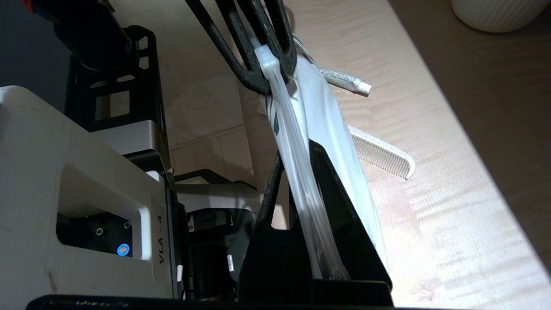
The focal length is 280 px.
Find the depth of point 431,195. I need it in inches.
approx. 9.6 in
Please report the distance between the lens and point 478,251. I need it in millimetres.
approx. 221 mm
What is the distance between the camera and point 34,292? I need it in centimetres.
approx. 15.7 cm
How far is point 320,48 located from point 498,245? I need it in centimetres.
approx. 25.8 cm
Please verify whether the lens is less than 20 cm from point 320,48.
no
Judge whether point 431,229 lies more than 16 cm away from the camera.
yes
